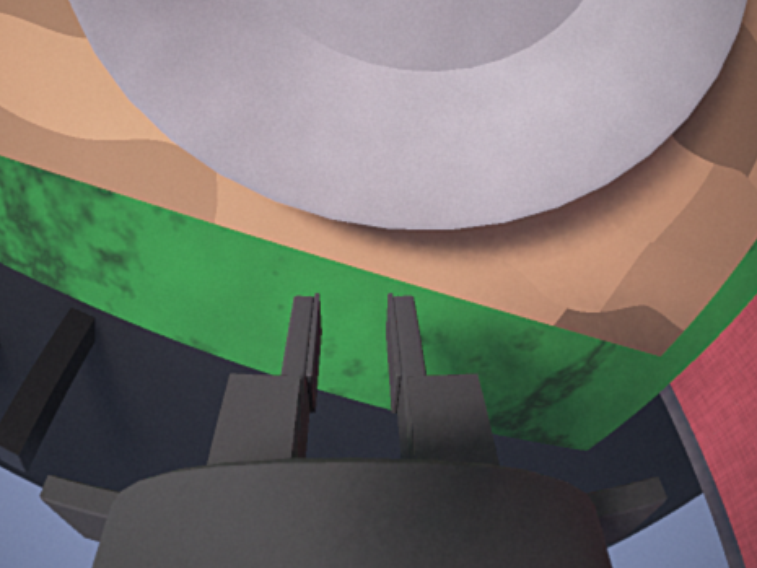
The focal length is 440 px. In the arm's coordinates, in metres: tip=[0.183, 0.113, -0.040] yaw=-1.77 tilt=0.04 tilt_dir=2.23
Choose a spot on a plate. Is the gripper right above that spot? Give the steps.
Plate: at (409, 18)
Going straight down, the gripper lands at: (357, 222)
Offset right in the image ≈ 0.016 m
Offset up in the image ≈ 0.074 m
Image right, in the arm's axes = (cos(yaw), sin(yaw)) = (cos(-1.77), sin(-1.77)) = (-0.198, -0.980)
Image up, in the arm's axes = (-sin(yaw), cos(yaw)) = (0.980, -0.198)
Move = offset right * image right + offset up * image up = 0.016 * (-0.198, -0.980) + 0.074 * (0.980, -0.198) = (0.069, -0.030) m
Goal = tip + move = (0.183, 0.113) + (0.069, -0.030) = (0.252, 0.083) m
Distance to move = sqrt(0.069^2 + (-0.030)^2) = 0.075 m
Lined up (within 0.02 m)? 0.075 >= 0.02, so no
